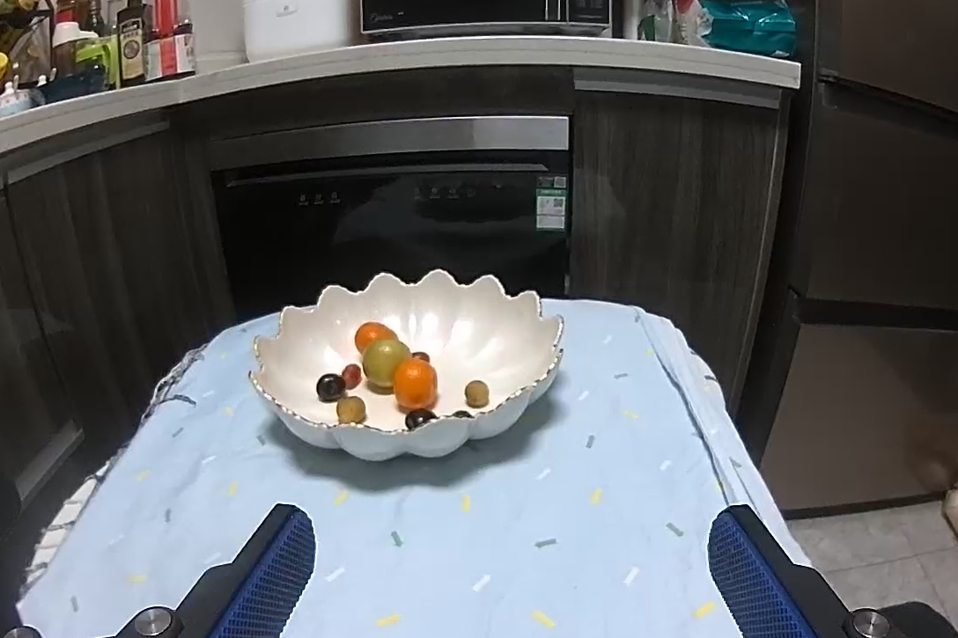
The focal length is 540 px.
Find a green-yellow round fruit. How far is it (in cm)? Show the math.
Position in the image: (386, 360)
Edge pixels: (370, 386), (394, 336)
Size in the image = sqrt((394 - 370)^2 + (386 - 336)^2) = 55 px
Real size: about 5.0 cm
Distance = focal length * real size / size in the image = 540 * 5.0 / 55 = 49.1 cm
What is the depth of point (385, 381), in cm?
48.0
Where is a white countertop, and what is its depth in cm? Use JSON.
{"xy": [416, 56], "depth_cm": 63.9}
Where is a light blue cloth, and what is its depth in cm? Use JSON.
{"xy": [469, 628], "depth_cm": 28.3}
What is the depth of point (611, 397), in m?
0.487
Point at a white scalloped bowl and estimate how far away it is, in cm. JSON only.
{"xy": [337, 325], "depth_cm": 54.2}
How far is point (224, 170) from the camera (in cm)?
74.8
